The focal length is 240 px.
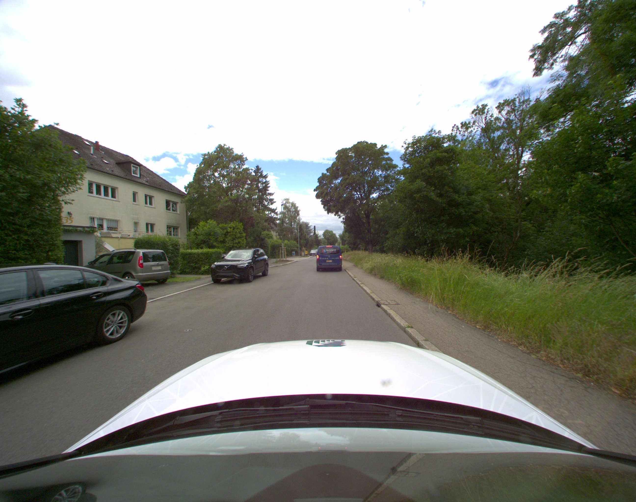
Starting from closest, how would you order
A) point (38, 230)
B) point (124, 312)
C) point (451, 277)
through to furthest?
point (124, 312) → point (451, 277) → point (38, 230)

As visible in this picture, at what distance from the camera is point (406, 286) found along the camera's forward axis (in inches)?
331

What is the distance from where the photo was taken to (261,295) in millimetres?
8209

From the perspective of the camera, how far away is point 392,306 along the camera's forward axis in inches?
234

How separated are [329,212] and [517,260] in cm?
2793

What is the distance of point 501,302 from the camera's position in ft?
13.7

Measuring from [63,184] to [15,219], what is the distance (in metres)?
1.86

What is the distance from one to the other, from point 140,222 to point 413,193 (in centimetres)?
2564

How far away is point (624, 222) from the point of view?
11391mm

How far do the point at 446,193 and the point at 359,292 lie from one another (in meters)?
11.6

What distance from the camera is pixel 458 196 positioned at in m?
16.1

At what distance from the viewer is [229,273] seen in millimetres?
11383

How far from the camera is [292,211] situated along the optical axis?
6985 cm

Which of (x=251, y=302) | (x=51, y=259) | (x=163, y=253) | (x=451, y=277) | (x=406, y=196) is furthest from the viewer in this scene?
(x=406, y=196)

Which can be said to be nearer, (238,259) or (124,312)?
(124,312)

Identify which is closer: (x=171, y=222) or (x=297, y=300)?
(x=297, y=300)

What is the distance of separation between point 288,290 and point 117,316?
5444 mm

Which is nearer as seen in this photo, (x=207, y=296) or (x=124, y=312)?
(x=124, y=312)

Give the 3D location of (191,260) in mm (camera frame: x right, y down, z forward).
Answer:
(-8677, 745, 15800)

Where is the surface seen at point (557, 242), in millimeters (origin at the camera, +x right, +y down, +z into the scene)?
(14351, -414, 14520)

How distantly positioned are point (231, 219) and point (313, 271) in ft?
41.7

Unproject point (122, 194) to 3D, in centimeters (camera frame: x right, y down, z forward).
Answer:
(-1861, -506, 2215)

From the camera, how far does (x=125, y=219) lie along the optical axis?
22318 mm
